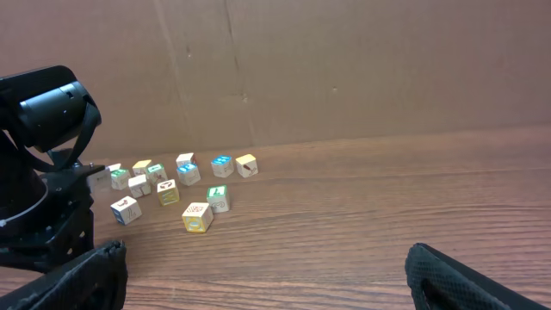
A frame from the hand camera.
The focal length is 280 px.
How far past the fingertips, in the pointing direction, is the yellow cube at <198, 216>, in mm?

Around 245 mm

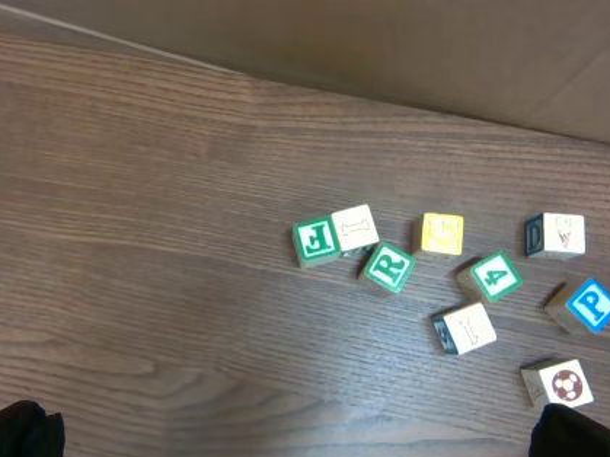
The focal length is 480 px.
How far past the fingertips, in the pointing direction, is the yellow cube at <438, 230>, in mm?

Around 260 mm

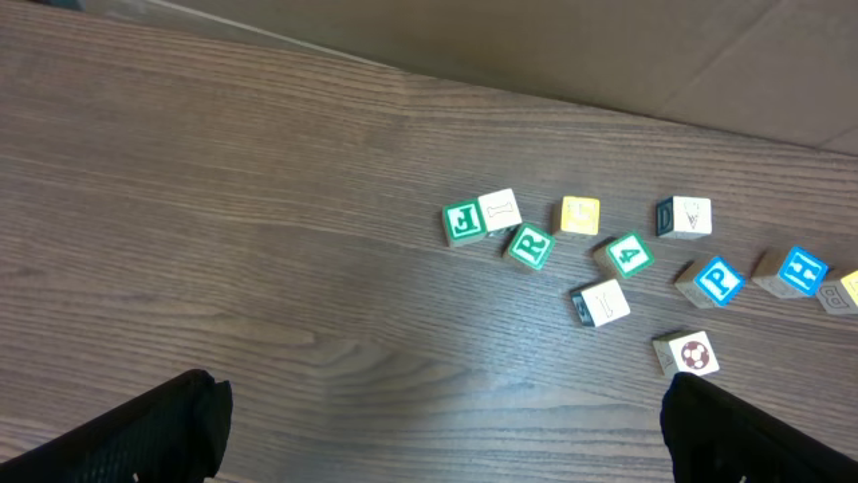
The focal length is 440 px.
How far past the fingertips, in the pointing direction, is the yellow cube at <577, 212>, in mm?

Around 260 mm

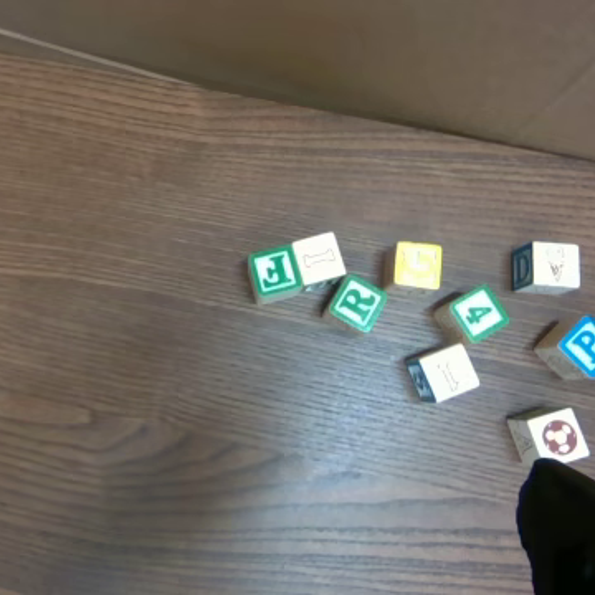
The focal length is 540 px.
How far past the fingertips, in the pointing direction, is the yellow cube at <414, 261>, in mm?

Around 260 mm

